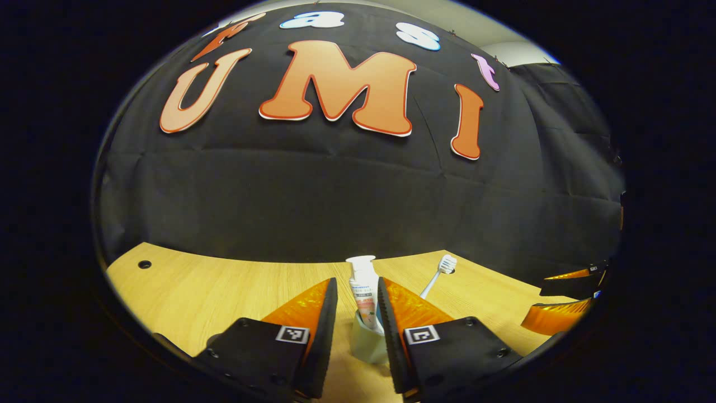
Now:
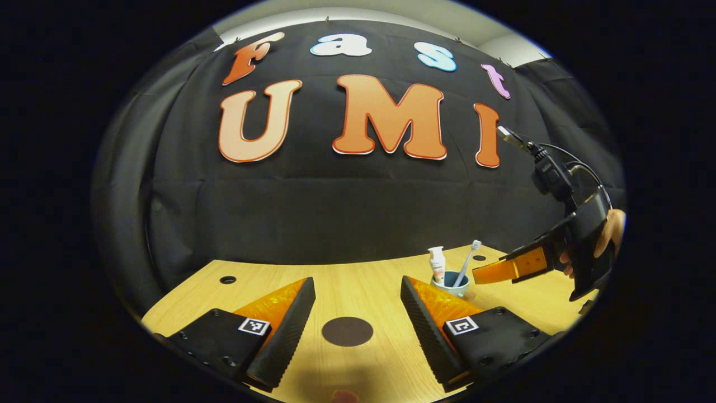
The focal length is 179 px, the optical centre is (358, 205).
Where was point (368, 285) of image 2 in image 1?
[283, 296]
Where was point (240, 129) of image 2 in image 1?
[180, 99]
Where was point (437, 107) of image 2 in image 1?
[406, 77]
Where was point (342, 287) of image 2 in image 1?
[249, 293]
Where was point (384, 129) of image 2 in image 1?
[328, 92]
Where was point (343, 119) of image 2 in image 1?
[280, 81]
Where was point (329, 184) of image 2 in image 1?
[248, 158]
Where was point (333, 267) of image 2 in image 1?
[256, 264]
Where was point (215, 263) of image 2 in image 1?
[142, 246]
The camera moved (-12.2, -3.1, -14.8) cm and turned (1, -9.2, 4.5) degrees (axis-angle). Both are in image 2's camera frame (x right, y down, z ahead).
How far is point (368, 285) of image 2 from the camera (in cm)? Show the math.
Match in image 1: (283, 296)
Lens distortion: too large to triangulate
Depth ≈ 48.0 cm
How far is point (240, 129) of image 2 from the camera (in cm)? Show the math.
Match in image 1: (180, 99)
Lens distortion: too large to triangulate
Depth ≈ 44.5 cm
